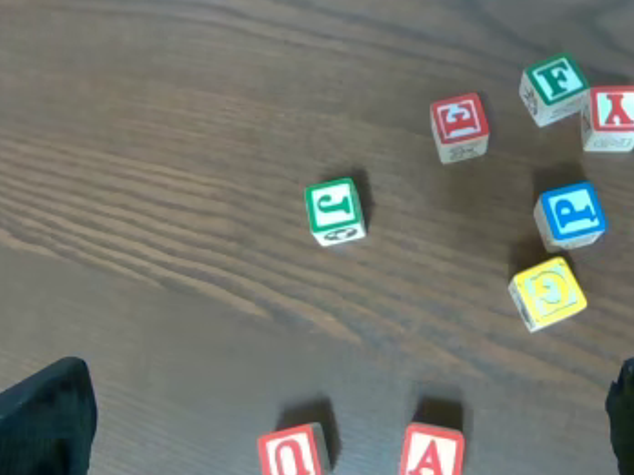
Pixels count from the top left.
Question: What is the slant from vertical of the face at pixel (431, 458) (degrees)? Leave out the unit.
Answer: 89

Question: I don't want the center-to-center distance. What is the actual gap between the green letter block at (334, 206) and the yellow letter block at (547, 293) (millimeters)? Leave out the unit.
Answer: 90

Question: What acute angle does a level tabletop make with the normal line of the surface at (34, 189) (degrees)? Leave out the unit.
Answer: 90

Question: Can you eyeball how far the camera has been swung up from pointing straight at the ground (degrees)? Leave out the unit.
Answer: 19

